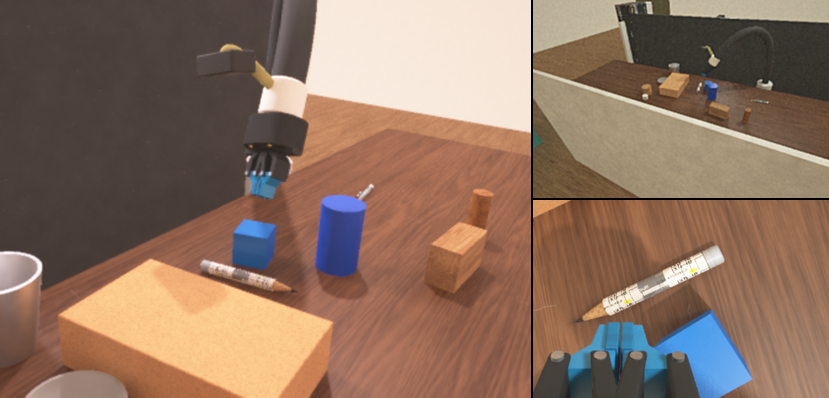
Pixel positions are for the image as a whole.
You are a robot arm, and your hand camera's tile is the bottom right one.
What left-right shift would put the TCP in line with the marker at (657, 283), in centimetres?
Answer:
Something like 2.4 cm to the right.
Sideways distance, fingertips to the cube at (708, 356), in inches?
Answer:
It comes to 2.0 in to the right.
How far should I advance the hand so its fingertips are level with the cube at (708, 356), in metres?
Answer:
0.035 m along the approach axis.
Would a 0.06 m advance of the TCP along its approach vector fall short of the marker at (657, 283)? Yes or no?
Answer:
yes
